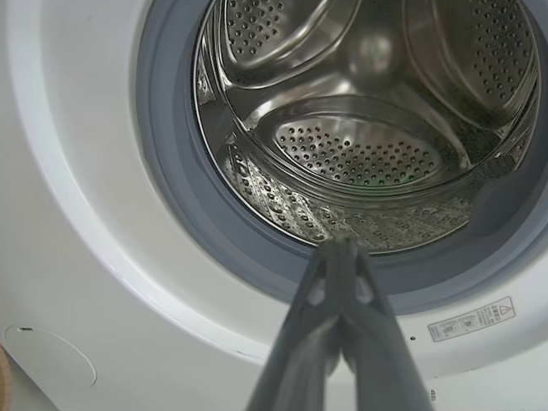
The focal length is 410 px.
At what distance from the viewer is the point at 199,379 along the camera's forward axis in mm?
470

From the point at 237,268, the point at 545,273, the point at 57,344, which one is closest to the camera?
the point at 545,273

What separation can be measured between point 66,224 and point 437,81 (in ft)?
1.781

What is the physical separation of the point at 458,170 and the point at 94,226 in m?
0.585

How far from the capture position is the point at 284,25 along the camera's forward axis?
2.162 ft

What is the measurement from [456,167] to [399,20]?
0.895 ft

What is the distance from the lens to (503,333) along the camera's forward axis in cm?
35.7

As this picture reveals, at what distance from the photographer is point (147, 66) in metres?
0.322

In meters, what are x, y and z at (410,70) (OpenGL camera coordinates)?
(0.214, 0.213, -0.636)

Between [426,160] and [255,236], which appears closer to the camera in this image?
[255,236]

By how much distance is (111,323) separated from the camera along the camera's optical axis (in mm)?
453

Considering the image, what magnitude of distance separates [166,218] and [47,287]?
0.157 metres

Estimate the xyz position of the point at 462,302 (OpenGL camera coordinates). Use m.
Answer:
(0.173, -0.090, -0.355)

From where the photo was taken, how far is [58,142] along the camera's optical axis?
373 mm

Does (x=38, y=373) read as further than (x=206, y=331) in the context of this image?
Yes

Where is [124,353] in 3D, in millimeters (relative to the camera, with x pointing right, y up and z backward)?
(-162, -163, -476)

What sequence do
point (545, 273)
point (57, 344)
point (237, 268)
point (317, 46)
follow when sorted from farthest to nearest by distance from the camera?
1. point (317, 46)
2. point (57, 344)
3. point (237, 268)
4. point (545, 273)

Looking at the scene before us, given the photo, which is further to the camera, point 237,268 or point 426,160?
point 426,160

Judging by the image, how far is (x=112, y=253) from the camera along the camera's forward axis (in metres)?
0.412

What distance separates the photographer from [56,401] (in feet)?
1.871

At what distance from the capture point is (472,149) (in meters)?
0.677

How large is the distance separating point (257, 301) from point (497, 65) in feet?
1.642
